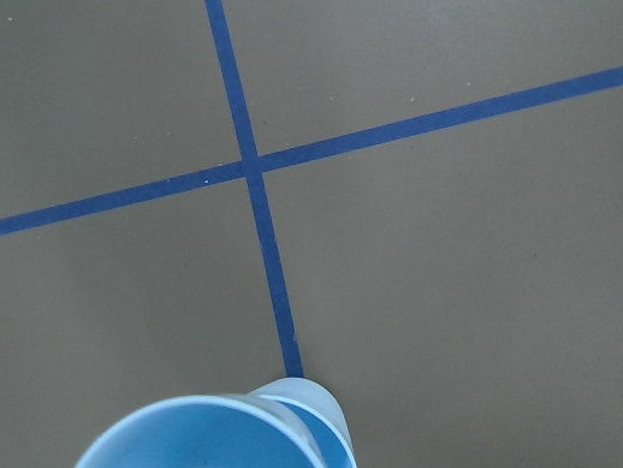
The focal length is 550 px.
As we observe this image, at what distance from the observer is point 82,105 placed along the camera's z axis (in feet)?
1.11

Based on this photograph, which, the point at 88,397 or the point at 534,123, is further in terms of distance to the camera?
the point at 88,397

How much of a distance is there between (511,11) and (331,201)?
0.15m

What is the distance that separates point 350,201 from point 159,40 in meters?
0.15

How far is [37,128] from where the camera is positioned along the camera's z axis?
34.1 centimetres

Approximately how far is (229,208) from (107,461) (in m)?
0.17

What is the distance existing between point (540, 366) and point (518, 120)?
0.445ft

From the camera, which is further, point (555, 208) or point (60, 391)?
point (60, 391)

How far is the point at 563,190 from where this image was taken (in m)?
0.31

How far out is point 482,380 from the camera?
1.023 ft

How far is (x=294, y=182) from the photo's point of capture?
0.33m

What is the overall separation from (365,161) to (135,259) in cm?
14.9

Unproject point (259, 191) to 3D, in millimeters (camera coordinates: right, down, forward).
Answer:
(-31, -25, 327)

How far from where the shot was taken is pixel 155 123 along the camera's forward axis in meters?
0.33

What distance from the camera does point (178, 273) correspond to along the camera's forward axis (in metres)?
0.33

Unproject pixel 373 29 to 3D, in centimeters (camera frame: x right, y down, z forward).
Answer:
(3.6, -11.9, 32.3)

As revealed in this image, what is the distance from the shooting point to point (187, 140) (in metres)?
0.33

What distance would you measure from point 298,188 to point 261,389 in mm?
115

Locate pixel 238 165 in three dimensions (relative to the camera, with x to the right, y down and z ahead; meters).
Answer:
(-0.043, -0.041, 0.328)

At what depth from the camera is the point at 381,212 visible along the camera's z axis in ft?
1.05

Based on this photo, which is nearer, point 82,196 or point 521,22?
point 521,22
